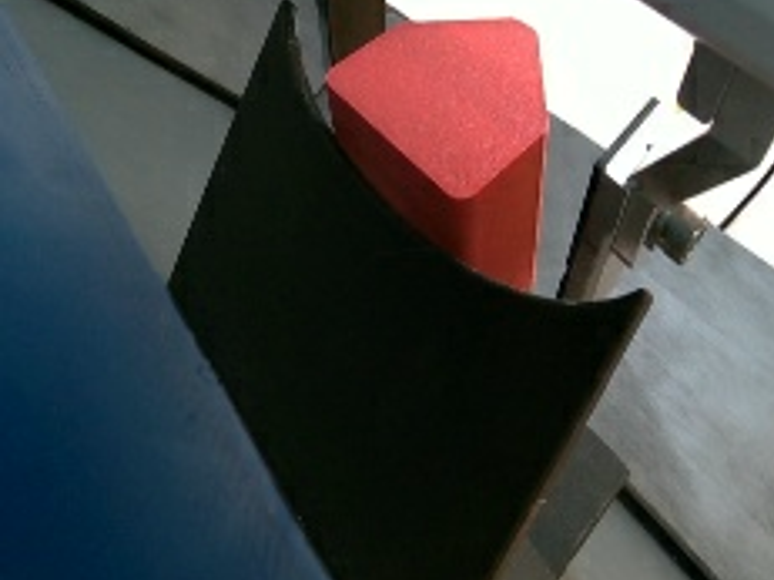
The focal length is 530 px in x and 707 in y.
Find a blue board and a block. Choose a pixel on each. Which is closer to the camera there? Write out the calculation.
Blue board: pixel (149, 548), depth ≈ 9.1 cm
Block: pixel (447, 122), depth ≈ 12.5 cm
Compare the depths: 9.1 < 12.5
Answer: blue board
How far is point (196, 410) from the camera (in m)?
0.127
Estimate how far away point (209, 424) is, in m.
0.127
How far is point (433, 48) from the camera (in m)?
0.139
